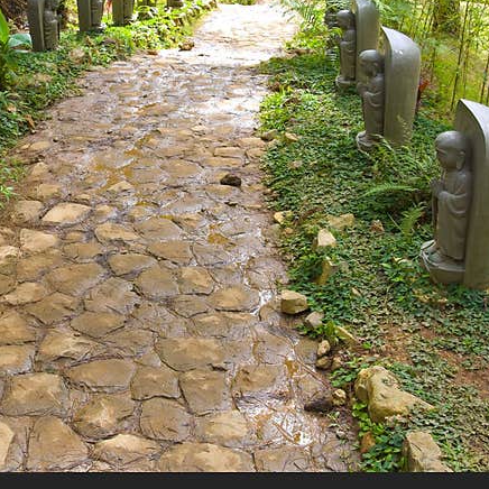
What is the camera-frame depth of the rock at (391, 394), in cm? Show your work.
Edge pixels: (370, 366), (425, 411)
Actual size across the line of sight ≈ 32.3 cm
Size in pixels = √((425 − 370)² + (411 − 366)²) = 71 px
Focal length ≈ 670 px
Distance from the camera = focal length × actual size / size in pixels = 670 × 32.3 / 71 = 304.8 cm
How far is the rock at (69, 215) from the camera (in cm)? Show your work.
Edge pixels: (44, 214), (88, 214)
Actual size across the line of sight ≈ 33.0 cm
Size in pixels = 88 − 44 = 44 px
Distance from the camera = focal length × actual size / size in pixels = 670 × 33.0 / 44 = 502.5 cm
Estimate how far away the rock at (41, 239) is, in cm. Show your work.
Edge pixels: (19, 240), (57, 244)
Actual size across the line of sight ≈ 26.9 cm
Size in pixels = √((57 − 19)² + (244 − 240)²) = 38 px
Distance from the camera = focal length × actual size / size in pixels = 670 × 26.9 / 38 = 474.3 cm
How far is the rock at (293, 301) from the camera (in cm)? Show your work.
Edge pixels: (278, 304), (309, 304)
Actual size across the line of sight ≈ 17.8 cm
Size in pixels = 309 − 278 = 31 px
Distance from the camera = focal length × actual size / size in pixels = 670 × 17.8 / 31 = 384.7 cm
